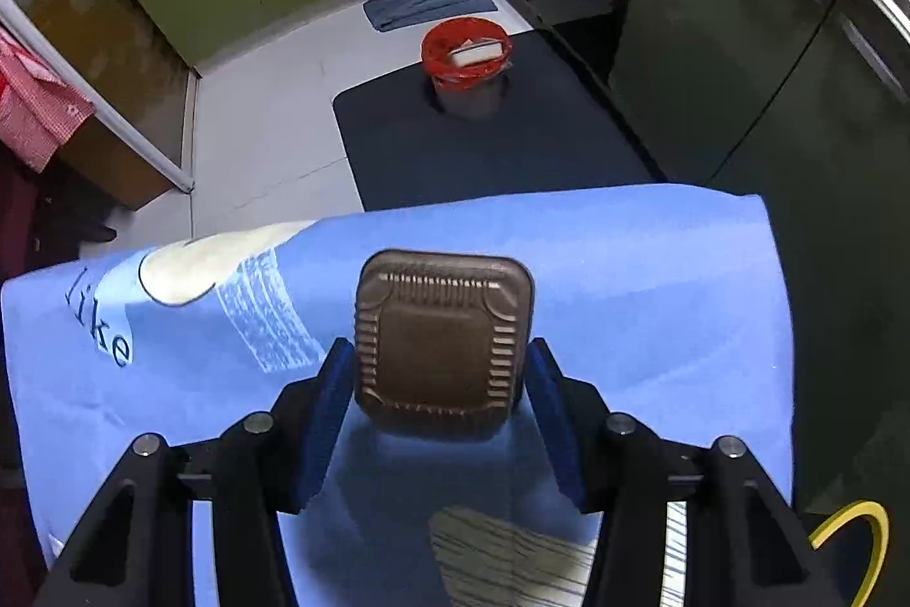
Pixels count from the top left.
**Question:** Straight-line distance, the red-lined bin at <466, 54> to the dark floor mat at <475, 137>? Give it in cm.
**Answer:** approximately 23.7 centimeters

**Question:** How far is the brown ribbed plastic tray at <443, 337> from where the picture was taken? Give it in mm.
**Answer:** approximately 112 millimeters

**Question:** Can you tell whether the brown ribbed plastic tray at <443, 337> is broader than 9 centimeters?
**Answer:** no

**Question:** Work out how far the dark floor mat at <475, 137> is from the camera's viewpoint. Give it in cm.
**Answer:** approximately 107.5 centimeters

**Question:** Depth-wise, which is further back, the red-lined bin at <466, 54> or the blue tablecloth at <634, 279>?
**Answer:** the red-lined bin

